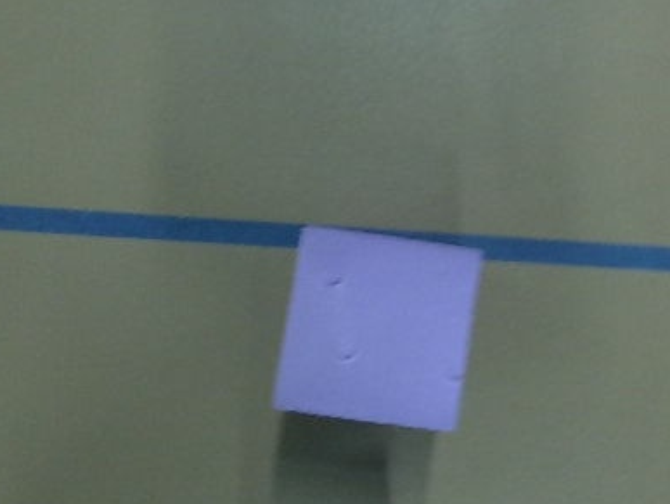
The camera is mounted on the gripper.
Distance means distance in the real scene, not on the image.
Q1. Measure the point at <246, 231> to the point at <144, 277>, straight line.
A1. About 4.5cm.

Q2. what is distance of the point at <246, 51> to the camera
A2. About 33.0cm.

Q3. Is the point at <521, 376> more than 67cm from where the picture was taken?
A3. Nope.

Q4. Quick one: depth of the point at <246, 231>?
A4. About 32.7cm.

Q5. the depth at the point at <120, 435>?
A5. About 32.5cm.

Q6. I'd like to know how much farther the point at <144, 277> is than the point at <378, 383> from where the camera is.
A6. About 6.5cm.

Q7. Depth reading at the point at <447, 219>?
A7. About 32.4cm.

